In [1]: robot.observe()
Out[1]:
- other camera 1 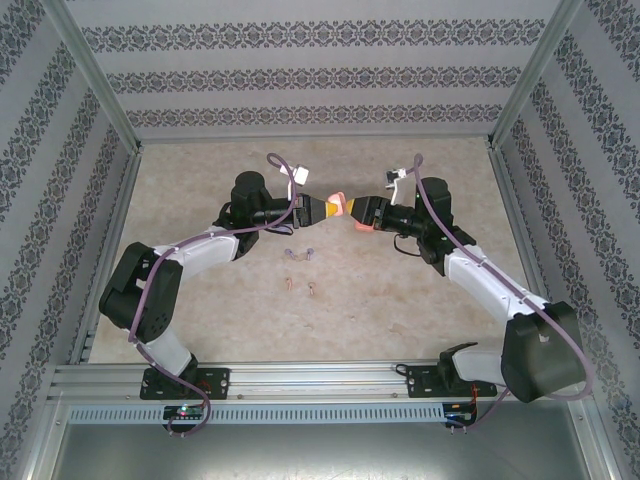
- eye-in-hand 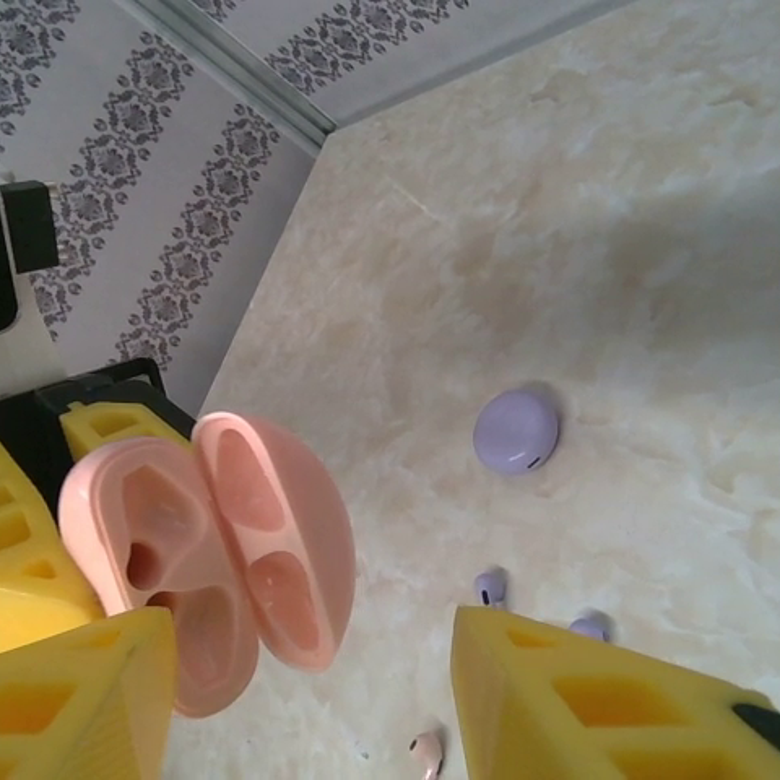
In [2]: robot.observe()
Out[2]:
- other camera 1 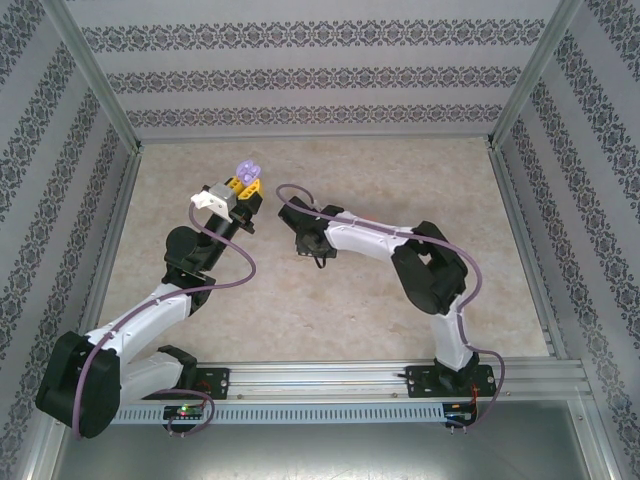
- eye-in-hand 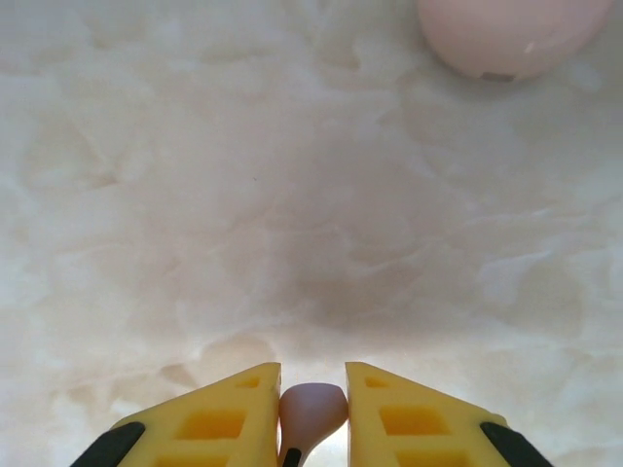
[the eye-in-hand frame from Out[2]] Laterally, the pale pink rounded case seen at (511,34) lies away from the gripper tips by 0.050 m right.
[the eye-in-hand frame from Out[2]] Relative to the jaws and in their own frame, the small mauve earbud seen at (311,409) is 0.001 m left, 0.000 m down and 0.008 m back.
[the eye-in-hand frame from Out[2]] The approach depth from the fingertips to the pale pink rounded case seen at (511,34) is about 0.039 m.
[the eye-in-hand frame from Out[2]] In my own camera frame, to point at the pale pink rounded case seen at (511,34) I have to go up.
